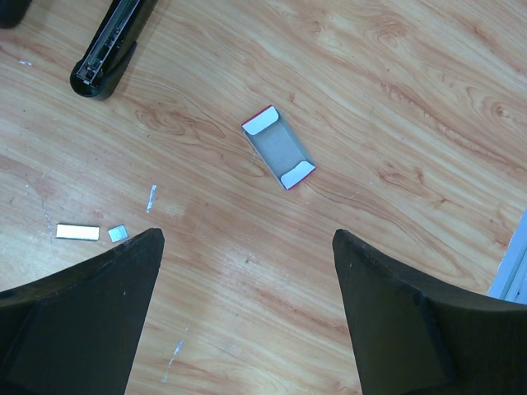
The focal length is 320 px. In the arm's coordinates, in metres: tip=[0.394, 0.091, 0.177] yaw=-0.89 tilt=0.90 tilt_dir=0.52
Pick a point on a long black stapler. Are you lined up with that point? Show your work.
Long black stapler: pixel (95, 76)
Going straight down, the gripper lands at: (222, 218)
Error right in the picture ≈ -0.105 m
Error up in the picture ≈ 0.118 m
Picture right, in the arm's axes = (cos(yaw), sin(yaw)) = (cos(-0.89), sin(-0.89)) = (0.629, -0.777)
Picture up, in the arm's axes = (-sin(yaw), cos(yaw)) = (0.777, 0.629)
Move = error right · picture right + error up · picture up = -0.105 · (0.629, -0.777) + 0.118 · (0.777, 0.629) = (0.026, 0.156) m
Goal = tip + move = (0.394, 0.091) + (0.026, 0.156) = (0.420, 0.247) m
Distance to move = √(0.026² + 0.156²) = 0.158 m
Lined up (within 0.02 m)? 0.158 ≥ 0.02, so no
